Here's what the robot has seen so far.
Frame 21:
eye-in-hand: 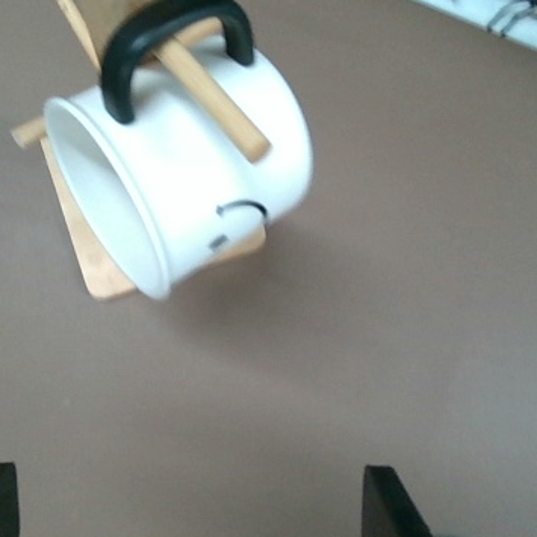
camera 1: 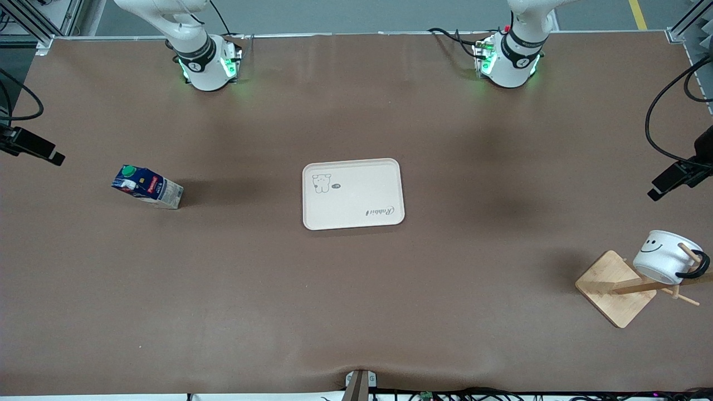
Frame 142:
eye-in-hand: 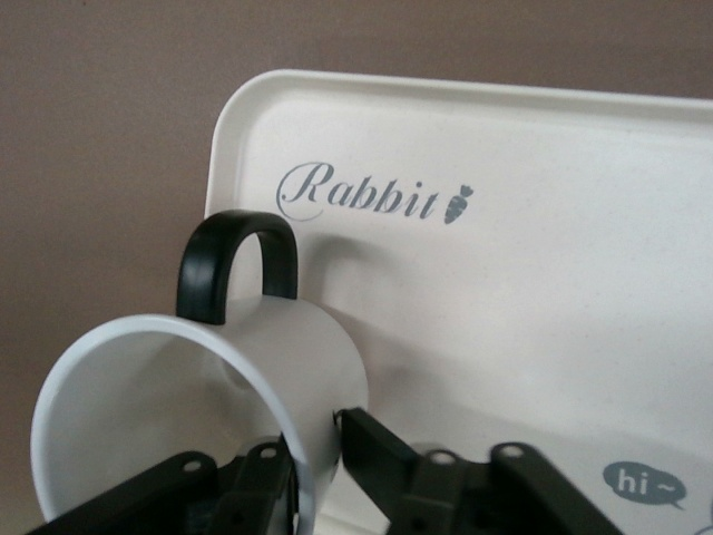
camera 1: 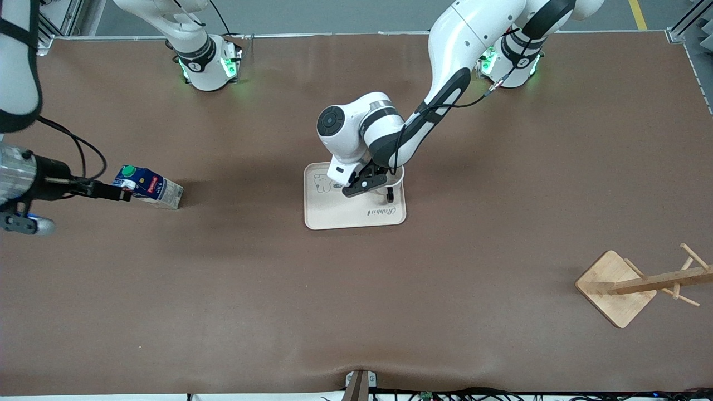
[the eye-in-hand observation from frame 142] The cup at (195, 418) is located 2.5 inches from the end effector's fingertips.
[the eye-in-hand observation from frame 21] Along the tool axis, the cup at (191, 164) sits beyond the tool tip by 3.0 inches.
